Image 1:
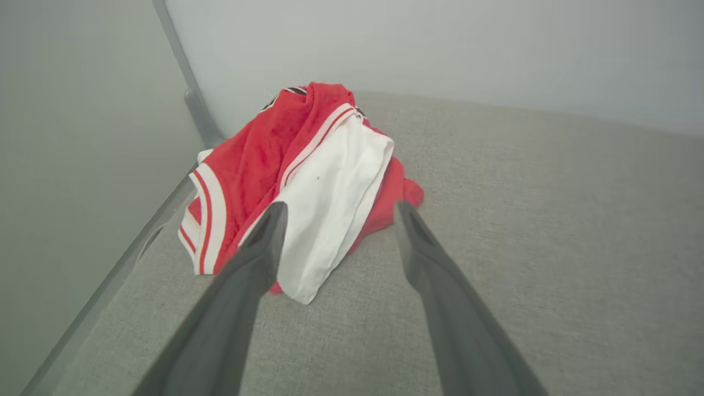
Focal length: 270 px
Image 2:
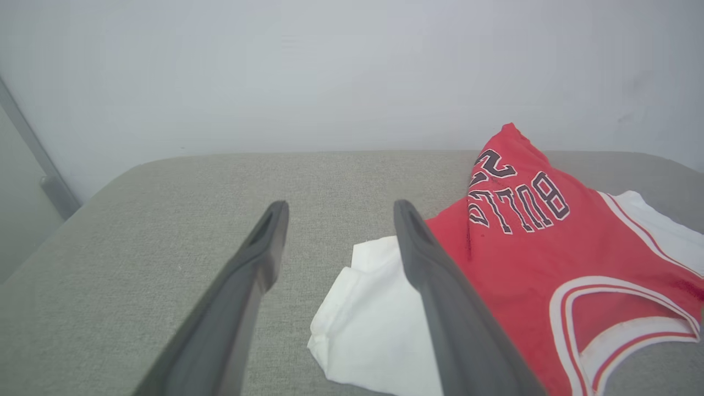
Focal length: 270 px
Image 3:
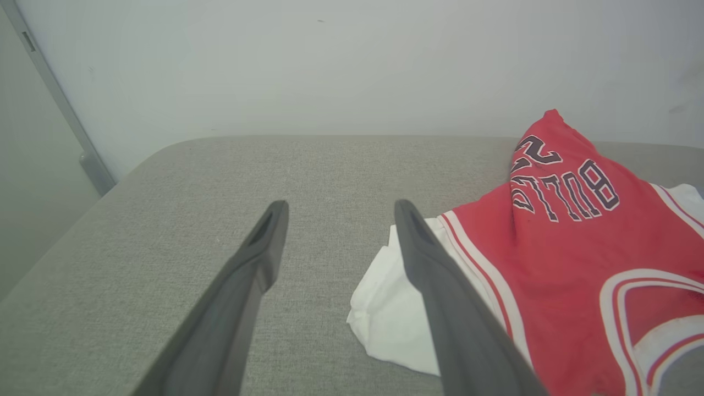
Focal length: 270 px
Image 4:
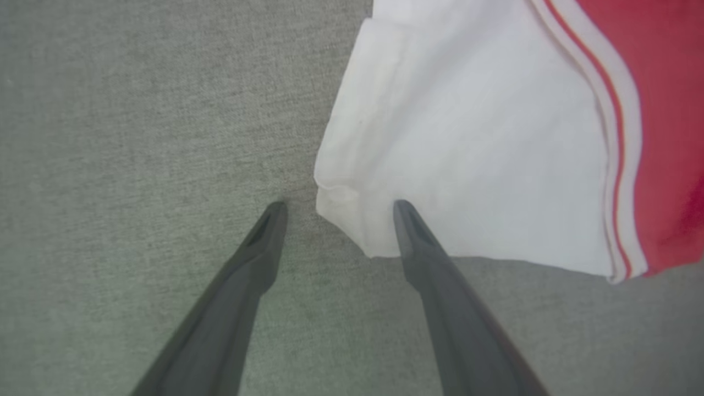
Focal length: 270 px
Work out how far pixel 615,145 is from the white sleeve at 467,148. about 6.6 centimetres
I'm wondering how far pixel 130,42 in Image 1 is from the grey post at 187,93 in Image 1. about 16.7 centimetres
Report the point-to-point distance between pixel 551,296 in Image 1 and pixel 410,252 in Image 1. about 17.0 centimetres
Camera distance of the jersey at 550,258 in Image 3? about 23.6 centimetres
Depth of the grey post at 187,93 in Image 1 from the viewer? about 64.7 centimetres
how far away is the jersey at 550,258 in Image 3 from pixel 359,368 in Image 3 about 19.2 centimetres
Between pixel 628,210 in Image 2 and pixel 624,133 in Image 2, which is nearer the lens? pixel 628,210 in Image 2
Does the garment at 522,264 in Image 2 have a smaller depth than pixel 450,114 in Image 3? yes
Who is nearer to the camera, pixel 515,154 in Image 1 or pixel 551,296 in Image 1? pixel 551,296 in Image 1
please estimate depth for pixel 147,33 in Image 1 about 51.6 centimetres
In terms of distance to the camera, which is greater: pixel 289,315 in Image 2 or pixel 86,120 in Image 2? pixel 86,120 in Image 2
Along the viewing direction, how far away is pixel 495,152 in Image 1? about 28.9 centimetres
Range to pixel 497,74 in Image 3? about 55.8 centimetres
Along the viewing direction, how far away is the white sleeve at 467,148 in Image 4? about 11.0 centimetres
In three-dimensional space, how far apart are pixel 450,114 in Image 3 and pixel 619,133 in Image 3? about 44.1 centimetres
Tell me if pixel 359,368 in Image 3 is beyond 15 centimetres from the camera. yes
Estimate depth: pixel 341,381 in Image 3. about 17.8 centimetres
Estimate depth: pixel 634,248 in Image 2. about 27.5 centimetres
